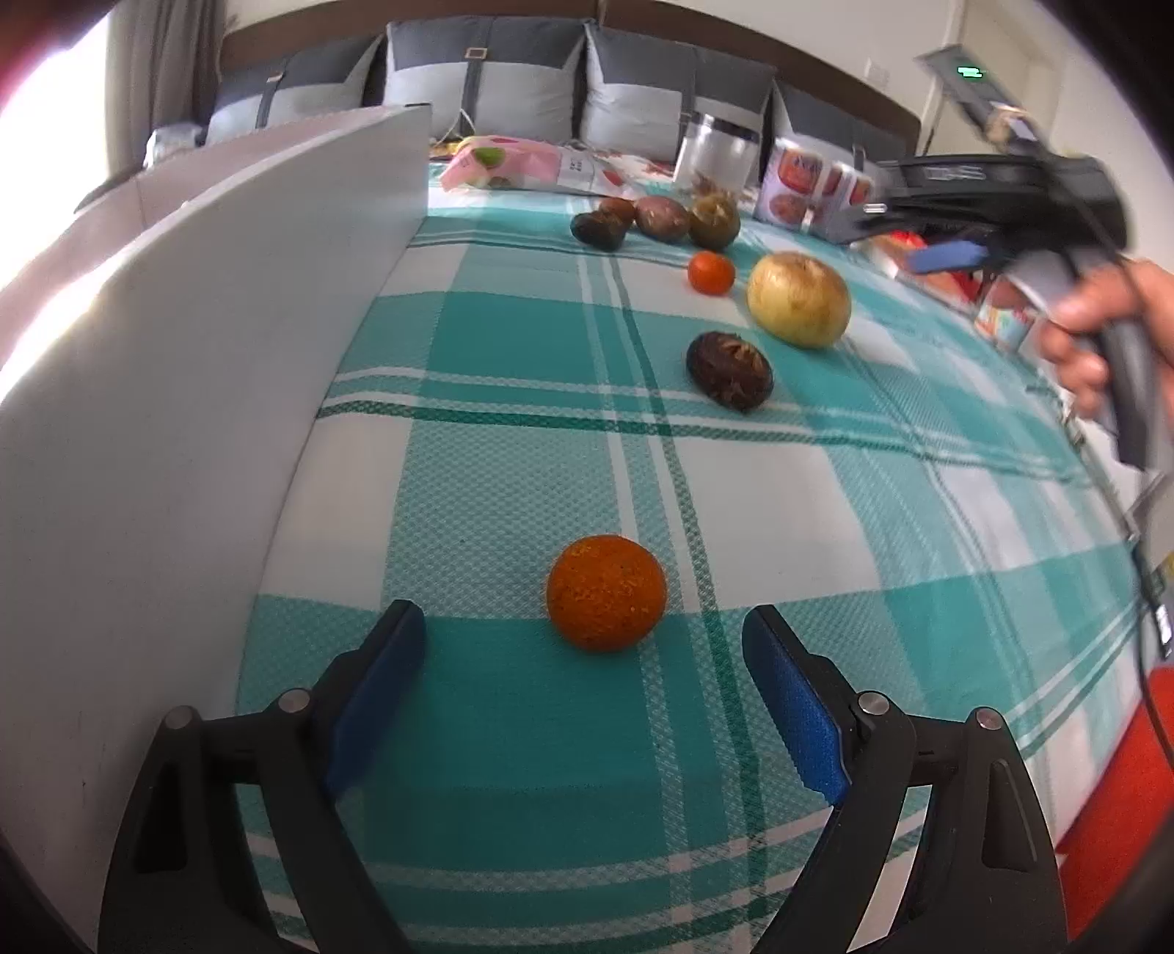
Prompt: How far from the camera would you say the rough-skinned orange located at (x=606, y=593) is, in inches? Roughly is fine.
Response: That's 4 in.

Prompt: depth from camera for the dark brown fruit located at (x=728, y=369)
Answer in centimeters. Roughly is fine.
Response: That's 19 cm.

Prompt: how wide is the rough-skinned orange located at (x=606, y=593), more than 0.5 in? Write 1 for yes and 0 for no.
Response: 1

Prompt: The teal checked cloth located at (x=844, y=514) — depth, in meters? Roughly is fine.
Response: About 0.17 m from the camera.

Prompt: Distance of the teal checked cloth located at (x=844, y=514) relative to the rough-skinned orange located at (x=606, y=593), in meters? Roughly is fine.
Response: Estimated: 0.12 m.

